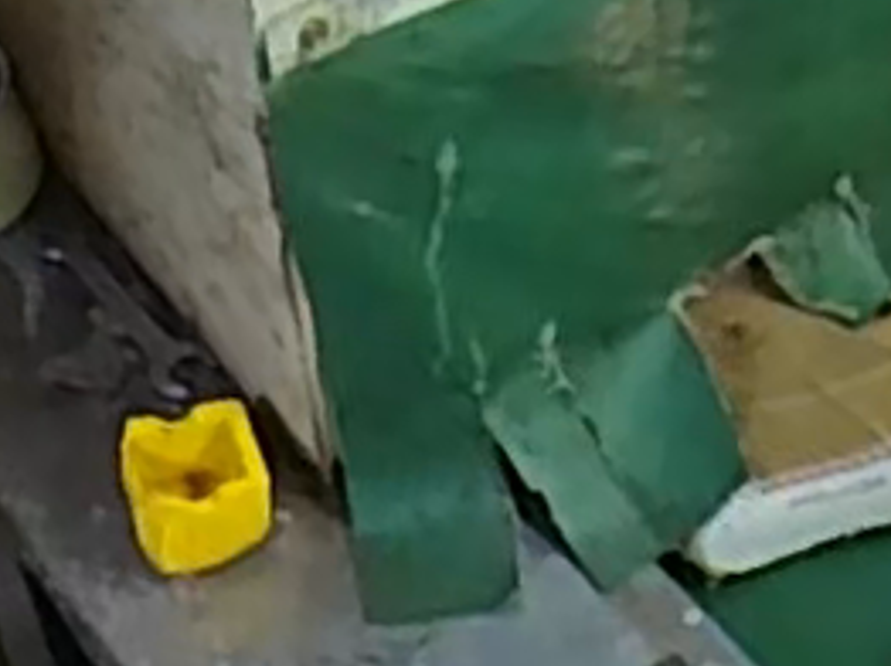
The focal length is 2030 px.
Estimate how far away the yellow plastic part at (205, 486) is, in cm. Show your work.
Opposite edges: (195, 404), (195, 576)
True size: about 8.1 cm
Size in the image = 576 - 404 = 172 px
Distance = focal length * true size / size in the image = 2030 * 8.1 / 172 = 95.6 cm
